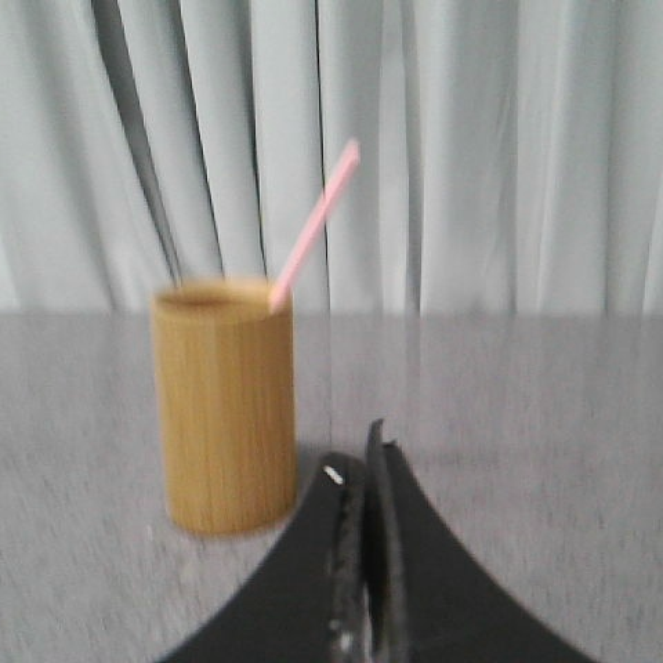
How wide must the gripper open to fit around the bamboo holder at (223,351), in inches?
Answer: 3.0 inches
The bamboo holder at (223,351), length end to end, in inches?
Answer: 5.9 inches
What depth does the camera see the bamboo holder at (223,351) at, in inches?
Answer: 14.2 inches
